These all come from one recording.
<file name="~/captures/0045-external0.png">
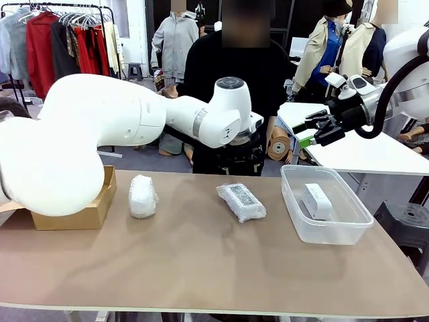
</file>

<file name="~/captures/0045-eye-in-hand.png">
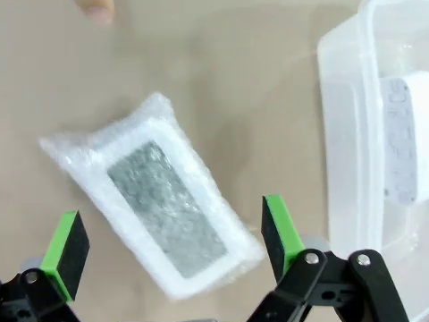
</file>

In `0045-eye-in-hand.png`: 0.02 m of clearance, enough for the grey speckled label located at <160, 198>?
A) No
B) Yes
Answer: A)
